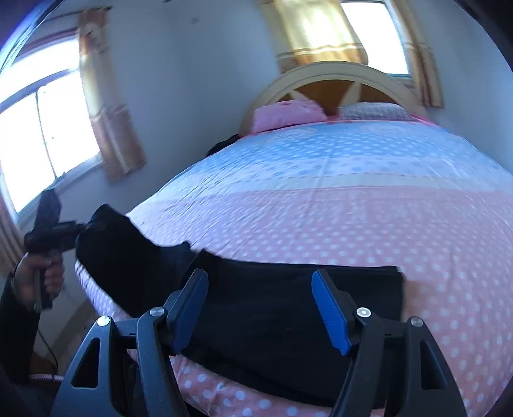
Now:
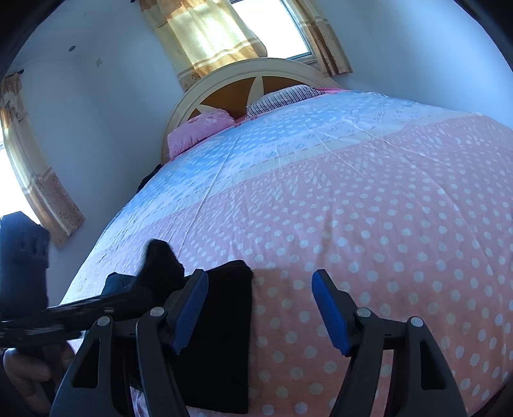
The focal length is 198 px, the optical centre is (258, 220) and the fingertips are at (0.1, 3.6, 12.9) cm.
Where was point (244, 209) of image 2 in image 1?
[370, 215]
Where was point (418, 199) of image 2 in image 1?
[504, 261]
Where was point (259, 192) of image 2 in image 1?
[382, 204]
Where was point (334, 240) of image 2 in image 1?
[458, 273]
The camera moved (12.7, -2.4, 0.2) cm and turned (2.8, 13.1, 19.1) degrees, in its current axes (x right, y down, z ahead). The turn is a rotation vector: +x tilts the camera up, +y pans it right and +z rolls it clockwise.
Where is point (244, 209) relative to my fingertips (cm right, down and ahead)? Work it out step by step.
Same point in image 1: (370, 215)
Lens distortion: too large to triangulate
Depth ≈ 31.6 cm
Right of the camera = (x − centre x) × depth ÷ focal length = (244 − 258) × 31.6 ÷ 198 = -2.2 cm
Down from the camera = (y − centre y) × depth ÷ focal length = (209 − 220) × 31.6 ÷ 198 = -1.8 cm
From the fingertips = (right, down, depth) − fingertips = (-2.2, -1.8, 31.6) − (0.1, 3.6, 12.9) = (-2.3, -5.4, 18.7) cm
Between the fingers? no
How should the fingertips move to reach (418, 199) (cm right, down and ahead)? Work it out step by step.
Same point in image 1: (504, 261)
Lens distortion: too large to triangulate
Depth ≈ 15.5 cm
Right of the camera ≈ 16.7 cm
Down from the camera ≈ -2.2 cm
From the fingertips = (right, down, depth) − fingertips = (16.7, -2.2, 15.5) − (0.1, 3.6, 12.9) = (16.6, -5.8, 2.6) cm
Between the fingers? no
